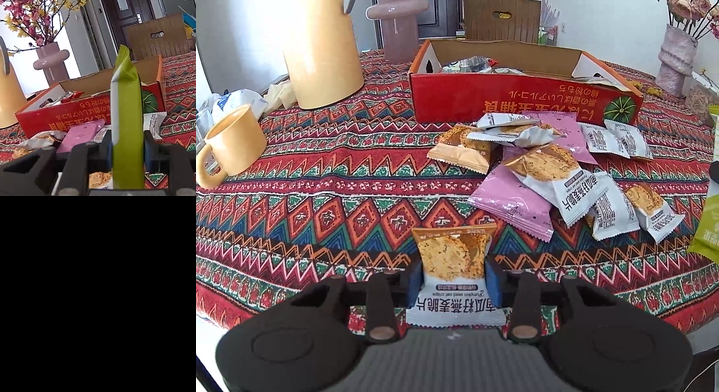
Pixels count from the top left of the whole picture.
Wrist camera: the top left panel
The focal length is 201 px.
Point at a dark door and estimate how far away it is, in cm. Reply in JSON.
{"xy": [124, 6], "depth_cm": 471.1}
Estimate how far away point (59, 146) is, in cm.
31.3
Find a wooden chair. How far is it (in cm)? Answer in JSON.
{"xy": [157, 38], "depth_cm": 131.0}
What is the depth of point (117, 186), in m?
0.10
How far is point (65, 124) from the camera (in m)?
0.38
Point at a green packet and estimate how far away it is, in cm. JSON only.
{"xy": [127, 109], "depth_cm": 11.3}
